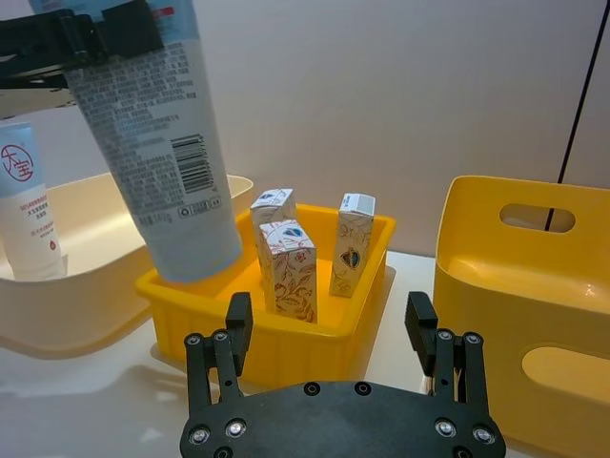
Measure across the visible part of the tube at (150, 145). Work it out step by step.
True size ≈ 11.0 cm
Opposite edges: (133, 58), (177, 281)
Size in pixels = √((177 - 133)² + (281 - 58)²) = 227 px
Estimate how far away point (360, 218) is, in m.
0.37
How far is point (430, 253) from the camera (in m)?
0.52
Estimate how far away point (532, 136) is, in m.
0.43
